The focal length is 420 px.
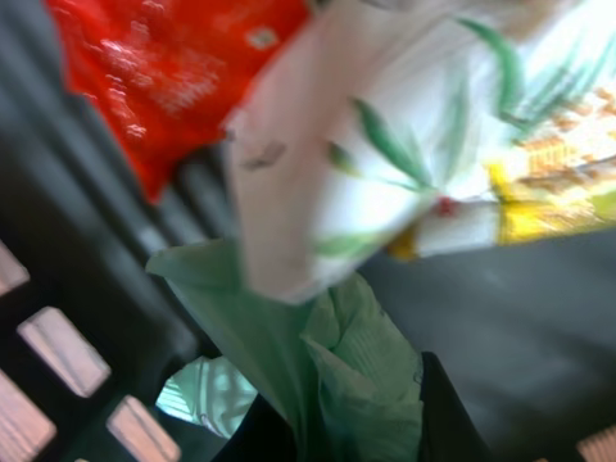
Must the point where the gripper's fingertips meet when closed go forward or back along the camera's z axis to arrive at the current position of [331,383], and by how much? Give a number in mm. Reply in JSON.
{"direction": "back", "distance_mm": 30}

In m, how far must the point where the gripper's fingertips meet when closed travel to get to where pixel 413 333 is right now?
0.05

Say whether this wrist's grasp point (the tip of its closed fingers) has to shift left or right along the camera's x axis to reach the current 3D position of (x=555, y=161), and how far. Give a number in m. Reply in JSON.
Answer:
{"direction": "right", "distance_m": 0.041}

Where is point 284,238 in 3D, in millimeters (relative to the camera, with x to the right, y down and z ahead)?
(-4, 1, 78)

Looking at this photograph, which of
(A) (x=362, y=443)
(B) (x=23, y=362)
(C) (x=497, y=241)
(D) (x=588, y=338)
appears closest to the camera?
(A) (x=362, y=443)

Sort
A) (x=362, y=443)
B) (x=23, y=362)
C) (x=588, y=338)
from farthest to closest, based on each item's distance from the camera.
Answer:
1. (x=588, y=338)
2. (x=23, y=362)
3. (x=362, y=443)

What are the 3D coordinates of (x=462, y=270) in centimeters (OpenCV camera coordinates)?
(5.1, 1.3, 13.3)

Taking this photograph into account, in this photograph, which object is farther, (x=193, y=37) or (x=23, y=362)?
(x=23, y=362)

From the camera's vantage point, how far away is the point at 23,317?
116 millimetres

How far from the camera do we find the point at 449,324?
138 mm

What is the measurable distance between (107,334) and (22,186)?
4.9cm

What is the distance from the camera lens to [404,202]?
0.07 meters

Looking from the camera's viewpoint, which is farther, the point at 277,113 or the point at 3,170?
the point at 3,170

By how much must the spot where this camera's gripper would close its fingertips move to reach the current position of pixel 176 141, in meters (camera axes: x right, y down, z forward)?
(-0.040, -0.056, 0.010)

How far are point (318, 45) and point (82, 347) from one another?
10.5cm

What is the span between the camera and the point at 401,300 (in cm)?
13.7

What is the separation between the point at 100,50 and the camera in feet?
0.30

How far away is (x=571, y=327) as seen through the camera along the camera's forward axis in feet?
0.44

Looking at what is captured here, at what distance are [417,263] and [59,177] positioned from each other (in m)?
0.11

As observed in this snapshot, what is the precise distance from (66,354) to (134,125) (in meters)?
0.07

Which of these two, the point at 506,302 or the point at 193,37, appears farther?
the point at 506,302

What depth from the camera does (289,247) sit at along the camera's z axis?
0.08 m

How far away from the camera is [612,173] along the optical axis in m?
0.08

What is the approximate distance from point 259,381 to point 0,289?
3.28 inches

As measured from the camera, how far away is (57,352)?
0.390ft

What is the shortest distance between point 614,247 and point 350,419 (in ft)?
0.38

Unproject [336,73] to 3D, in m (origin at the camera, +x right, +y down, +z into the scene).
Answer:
(0.005, -0.029, 0.076)
